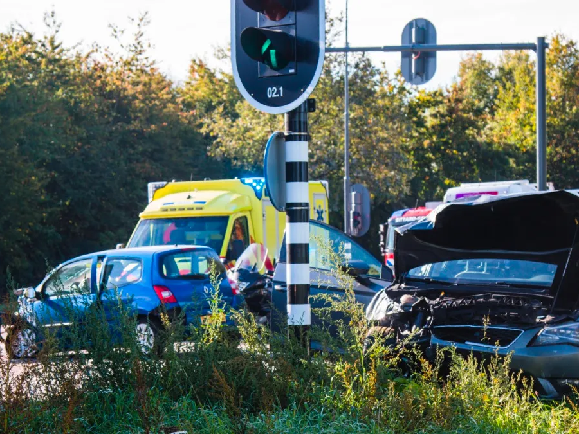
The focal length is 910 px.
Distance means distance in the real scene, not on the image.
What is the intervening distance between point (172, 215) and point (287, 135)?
9704 millimetres

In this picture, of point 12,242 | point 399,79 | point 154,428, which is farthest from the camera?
point 399,79

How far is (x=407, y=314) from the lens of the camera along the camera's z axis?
7959 mm

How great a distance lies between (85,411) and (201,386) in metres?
0.84

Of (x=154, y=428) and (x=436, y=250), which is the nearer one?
(x=154, y=428)

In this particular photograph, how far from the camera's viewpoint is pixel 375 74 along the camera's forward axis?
36107 mm

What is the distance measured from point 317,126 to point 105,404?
2998cm

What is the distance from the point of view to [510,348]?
7154 mm

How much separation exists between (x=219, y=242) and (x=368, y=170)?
68.7 ft

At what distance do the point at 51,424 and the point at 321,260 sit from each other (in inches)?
198

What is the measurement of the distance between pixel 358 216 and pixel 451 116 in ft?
87.2

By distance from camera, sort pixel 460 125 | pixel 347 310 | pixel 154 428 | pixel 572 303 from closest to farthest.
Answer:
pixel 154 428
pixel 347 310
pixel 572 303
pixel 460 125

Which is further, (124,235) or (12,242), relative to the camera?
(124,235)

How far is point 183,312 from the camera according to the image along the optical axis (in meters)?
6.84

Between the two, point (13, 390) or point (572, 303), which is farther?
point (572, 303)

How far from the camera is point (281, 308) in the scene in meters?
10.0

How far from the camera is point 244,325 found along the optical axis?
22.0 feet

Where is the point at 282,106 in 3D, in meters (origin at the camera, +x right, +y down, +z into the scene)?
(-0.06, -0.86, 7.07)

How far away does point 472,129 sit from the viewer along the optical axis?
5043cm

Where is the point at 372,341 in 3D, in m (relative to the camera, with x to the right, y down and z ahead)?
(0.64, 0.96, 7.00)

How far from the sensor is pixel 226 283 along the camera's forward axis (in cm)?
1202

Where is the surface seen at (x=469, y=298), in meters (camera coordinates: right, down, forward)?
(1.59, 0.71, 7.97)

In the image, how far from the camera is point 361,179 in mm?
37058
